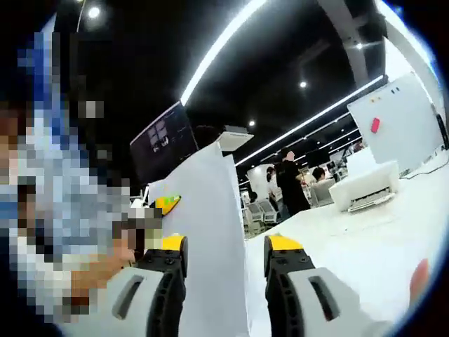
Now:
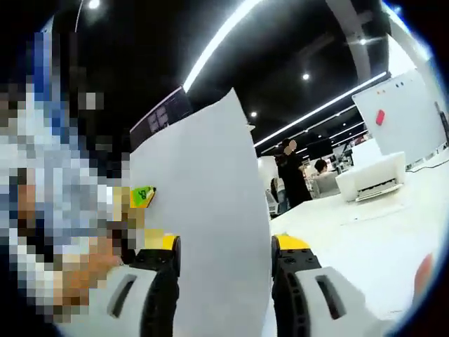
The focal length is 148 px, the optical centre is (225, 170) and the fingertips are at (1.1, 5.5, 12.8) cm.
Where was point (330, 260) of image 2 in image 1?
[324, 263]
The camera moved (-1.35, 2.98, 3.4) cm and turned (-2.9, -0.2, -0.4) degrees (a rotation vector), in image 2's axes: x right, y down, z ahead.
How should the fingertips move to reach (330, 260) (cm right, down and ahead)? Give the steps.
Same point in image 1: (324, 263)
Lens distortion: too large to triangulate
Depth ≈ 20.8 cm
Right of the camera ≈ 22.5 cm
Down from the camera ≈ 19.2 cm
Offset = (right, down, depth) − fingertips = (22.5, 19.2, 20.8) − (1.1, 5.5, 12.8) = (21.4, 13.7, 8.0) cm
Is that point where the fingertips would close? no
